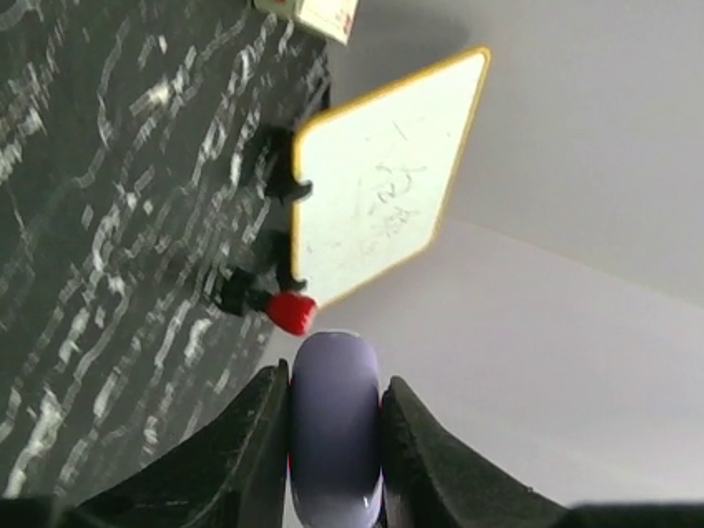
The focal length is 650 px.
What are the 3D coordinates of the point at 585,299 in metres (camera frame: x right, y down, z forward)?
(0.295, 0.046, 0.823)

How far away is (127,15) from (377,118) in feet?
0.96

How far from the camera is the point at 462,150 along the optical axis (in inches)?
27.21

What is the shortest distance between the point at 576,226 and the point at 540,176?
9.5cm

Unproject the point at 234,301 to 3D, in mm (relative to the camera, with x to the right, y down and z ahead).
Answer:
(-98, 32, 545)

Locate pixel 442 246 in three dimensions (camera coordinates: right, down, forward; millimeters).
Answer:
(118, -22, 859)

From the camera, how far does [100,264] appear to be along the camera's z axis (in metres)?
0.34

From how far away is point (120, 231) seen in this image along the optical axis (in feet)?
1.16

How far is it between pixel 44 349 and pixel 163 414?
205 millimetres

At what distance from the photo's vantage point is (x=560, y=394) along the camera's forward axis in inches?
30.43

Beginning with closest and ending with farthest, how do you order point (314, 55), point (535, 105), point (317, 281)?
point (314, 55)
point (535, 105)
point (317, 281)

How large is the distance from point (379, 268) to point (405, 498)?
27.06 inches

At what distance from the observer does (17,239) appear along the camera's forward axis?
0.887 feet

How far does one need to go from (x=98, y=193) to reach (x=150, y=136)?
4.9cm

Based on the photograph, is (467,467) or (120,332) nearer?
(467,467)

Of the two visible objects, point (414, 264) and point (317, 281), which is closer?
point (317, 281)

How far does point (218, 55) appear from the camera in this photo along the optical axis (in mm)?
397

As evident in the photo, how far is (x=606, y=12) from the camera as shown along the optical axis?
514 mm

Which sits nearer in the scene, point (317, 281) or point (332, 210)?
point (332, 210)

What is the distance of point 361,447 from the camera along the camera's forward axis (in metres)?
0.13

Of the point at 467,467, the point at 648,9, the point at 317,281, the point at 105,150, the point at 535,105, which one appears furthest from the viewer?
the point at 317,281

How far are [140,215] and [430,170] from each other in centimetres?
37.8

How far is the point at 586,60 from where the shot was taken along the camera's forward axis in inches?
22.21
